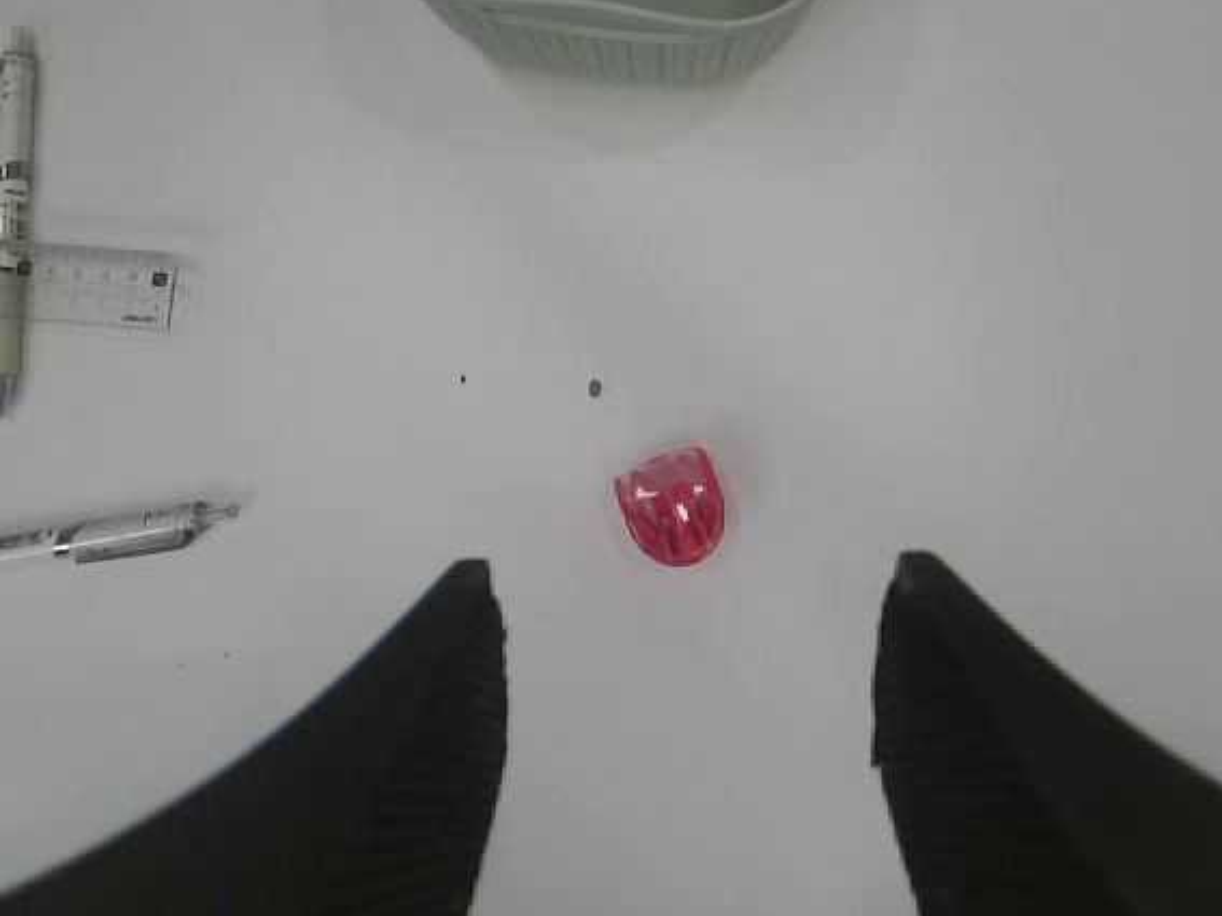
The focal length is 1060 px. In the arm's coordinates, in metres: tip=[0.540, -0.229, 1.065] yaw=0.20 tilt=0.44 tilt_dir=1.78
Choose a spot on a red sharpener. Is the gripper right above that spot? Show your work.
Red sharpener: pixel (671, 505)
Going straight down, the gripper lands at: (673, 443)
Offset right in the picture ≈ -0.001 m
Offset up in the picture ≈ -0.021 m
Picture right, in the arm's axes = (cos(yaw), sin(yaw)) = (cos(0.20), sin(0.20)) = (0.980, 0.199)
Picture up, in the arm's axes = (-sin(yaw), cos(yaw)) = (-0.199, 0.980)
Move = offset right × picture right + offset up × picture up = -0.001 × (0.980, 0.199) + (-0.021) × (-0.199, 0.980) = (0.003, -0.021) m
Goal = tip + move = (0.540, -0.229) + (0.003, -0.021) = (0.543, -0.250) m
Length of the move = √(0.003² + (-0.021)²) = 0.021 m
Lined up (within 0.02 m)? 0.021 ≥ 0.02, so no
